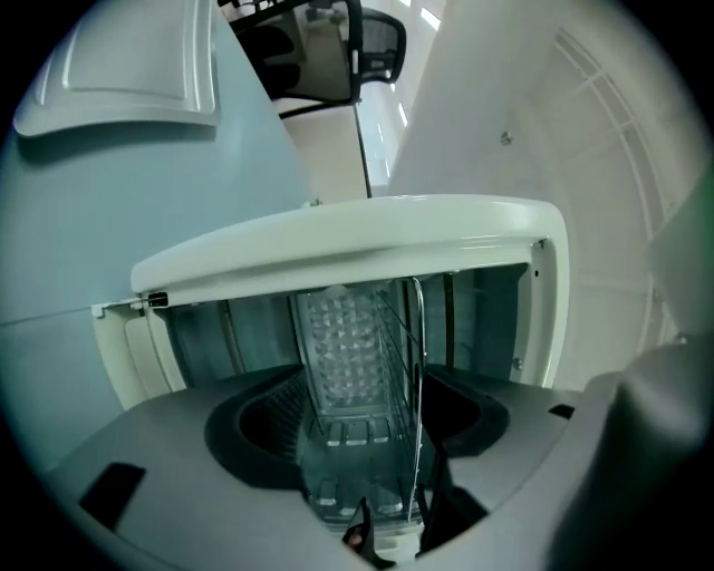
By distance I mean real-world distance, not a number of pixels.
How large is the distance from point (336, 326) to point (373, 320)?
0.070 meters

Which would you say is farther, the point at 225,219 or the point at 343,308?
the point at 343,308

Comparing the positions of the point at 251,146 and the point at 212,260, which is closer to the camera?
the point at 212,260

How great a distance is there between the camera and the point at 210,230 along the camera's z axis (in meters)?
0.144

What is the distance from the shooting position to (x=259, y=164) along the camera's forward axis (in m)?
0.250

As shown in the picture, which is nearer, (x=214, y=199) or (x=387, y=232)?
(x=387, y=232)

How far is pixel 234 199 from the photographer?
0.188m

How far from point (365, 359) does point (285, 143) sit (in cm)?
59.0

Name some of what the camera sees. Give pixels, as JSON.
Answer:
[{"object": "rack", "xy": [417, 367]}]

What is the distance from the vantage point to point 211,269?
0.053 meters

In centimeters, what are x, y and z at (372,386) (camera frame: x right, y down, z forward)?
(2.8, 21.8, 32.1)

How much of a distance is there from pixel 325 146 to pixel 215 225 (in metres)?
0.721

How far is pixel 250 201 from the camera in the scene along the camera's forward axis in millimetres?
227

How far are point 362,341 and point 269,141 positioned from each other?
1.562 ft

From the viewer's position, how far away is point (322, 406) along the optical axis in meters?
0.323

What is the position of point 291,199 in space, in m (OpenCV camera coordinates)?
(-0.184, -0.232, 0.418)

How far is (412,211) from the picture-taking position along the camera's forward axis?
4.9 centimetres

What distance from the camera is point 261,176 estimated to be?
10.26 inches
